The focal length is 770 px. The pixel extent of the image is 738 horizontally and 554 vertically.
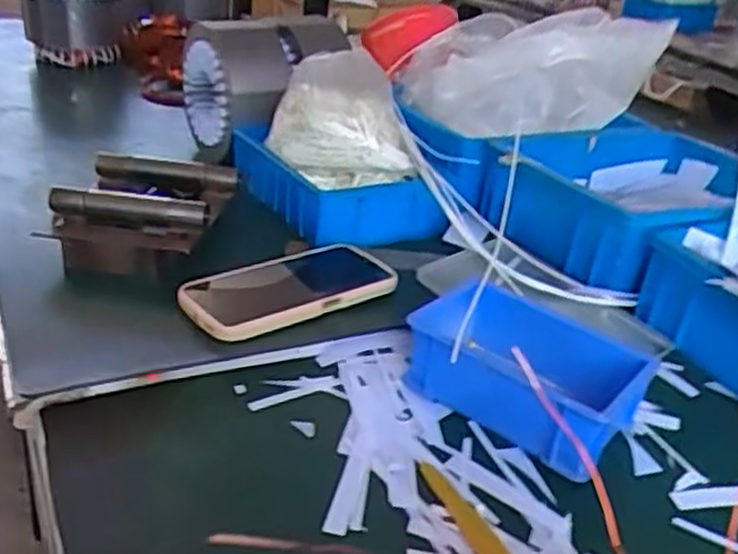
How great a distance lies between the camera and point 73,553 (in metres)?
0.43

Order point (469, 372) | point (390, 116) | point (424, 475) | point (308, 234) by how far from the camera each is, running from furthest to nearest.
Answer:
point (390, 116) → point (308, 234) → point (469, 372) → point (424, 475)

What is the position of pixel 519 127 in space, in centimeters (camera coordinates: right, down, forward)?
(16.0, -15.9, 82.5)

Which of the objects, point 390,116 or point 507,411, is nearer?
point 507,411

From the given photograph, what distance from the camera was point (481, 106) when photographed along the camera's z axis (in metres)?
0.81

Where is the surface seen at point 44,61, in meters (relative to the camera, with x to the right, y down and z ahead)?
(-0.518, -0.343, 1.213)

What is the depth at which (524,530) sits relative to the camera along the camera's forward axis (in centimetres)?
43.5

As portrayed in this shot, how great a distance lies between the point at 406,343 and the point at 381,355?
0.071 feet

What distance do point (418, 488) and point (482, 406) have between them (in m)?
0.10

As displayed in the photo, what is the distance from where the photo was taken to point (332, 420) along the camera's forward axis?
497 mm

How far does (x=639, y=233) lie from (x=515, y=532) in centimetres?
29.8

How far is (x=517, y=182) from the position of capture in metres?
0.70

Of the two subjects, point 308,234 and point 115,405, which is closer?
point 115,405

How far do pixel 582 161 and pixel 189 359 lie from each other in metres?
0.50

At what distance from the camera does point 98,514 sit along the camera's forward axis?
44.1 cm

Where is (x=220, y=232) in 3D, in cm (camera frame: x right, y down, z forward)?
(-12.9, -3.9, 66.5)

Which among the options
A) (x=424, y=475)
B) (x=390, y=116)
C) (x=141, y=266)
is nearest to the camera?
(x=424, y=475)

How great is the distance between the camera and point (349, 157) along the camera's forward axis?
75.0 cm

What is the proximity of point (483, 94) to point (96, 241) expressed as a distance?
0.42 meters

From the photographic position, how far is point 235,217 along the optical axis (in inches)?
27.58

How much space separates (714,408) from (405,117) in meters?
0.42

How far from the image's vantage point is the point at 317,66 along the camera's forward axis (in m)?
0.78

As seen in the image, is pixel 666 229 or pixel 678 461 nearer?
pixel 678 461
